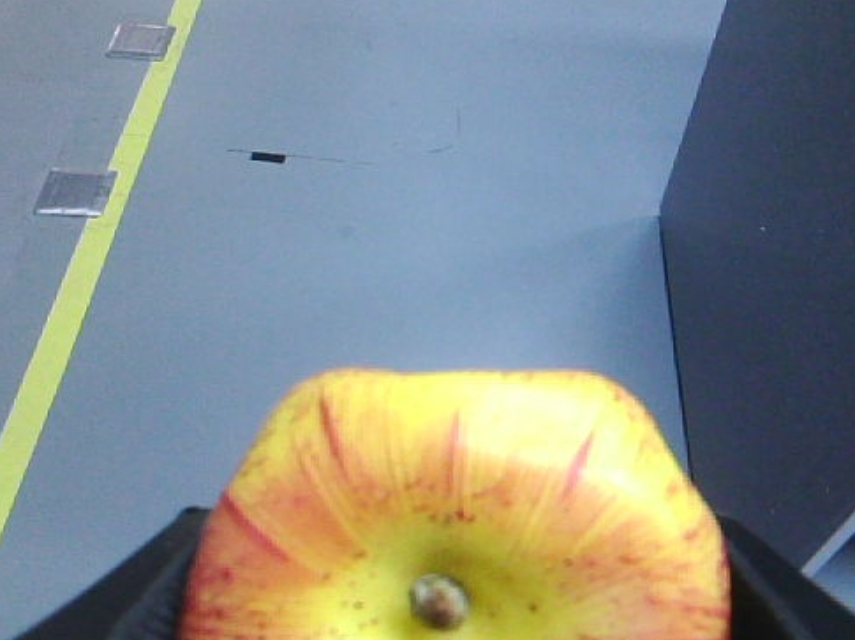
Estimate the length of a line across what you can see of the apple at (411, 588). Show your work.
Physical size ≈ 6.1 cm
Opposite edges: (187, 588), (727, 588)
Apparent size = 727 − 187 = 540 px
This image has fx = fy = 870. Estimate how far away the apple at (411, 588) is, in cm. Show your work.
Depth = focal length × physical size ÷ apparent size = 870 × 6.1 ÷ 540 = 9.8 cm
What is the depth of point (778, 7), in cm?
100.8
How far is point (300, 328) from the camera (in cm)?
137.9
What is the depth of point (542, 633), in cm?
9.7
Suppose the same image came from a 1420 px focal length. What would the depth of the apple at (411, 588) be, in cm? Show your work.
Depth = focal length × physical size ÷ apparent size = 1420 × 6.1 ÷ 540 = 16.0 cm
